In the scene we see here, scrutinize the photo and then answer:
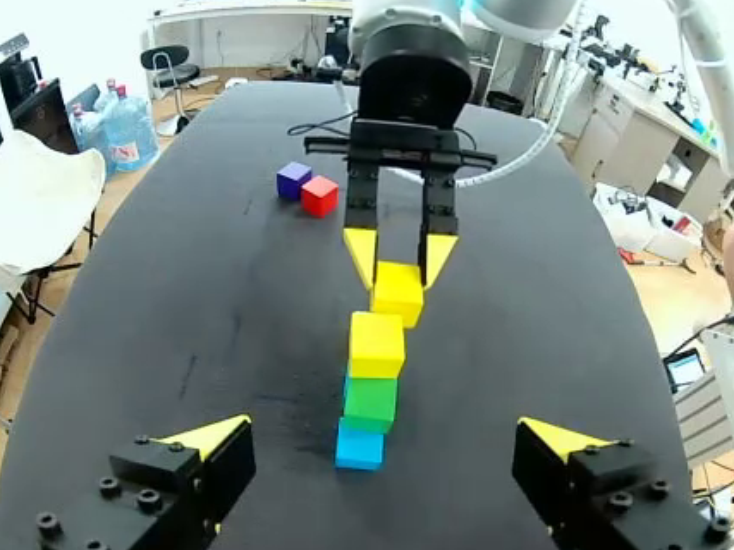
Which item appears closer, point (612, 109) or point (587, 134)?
point (612, 109)

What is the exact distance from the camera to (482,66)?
7.345 ft

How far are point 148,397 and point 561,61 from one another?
2783 mm

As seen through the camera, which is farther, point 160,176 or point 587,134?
point 587,134

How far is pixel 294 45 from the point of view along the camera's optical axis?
264.6cm

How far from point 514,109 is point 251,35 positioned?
2311 millimetres

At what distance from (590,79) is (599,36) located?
305 millimetres

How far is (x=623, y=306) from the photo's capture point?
0.366m

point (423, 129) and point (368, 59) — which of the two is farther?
point (423, 129)

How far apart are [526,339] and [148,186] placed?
19.63 inches

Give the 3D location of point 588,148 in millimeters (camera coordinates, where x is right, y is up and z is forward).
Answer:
(1299, 768, 1762)

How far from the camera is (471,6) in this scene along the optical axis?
246 millimetres

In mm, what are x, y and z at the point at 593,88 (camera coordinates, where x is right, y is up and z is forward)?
(1342, 1147, 1652)

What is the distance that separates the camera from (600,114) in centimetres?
160.9

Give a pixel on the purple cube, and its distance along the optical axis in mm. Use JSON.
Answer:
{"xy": [293, 179], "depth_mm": 397}

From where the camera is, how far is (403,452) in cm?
24.7

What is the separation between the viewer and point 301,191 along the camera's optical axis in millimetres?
395

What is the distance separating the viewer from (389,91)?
0.203 meters
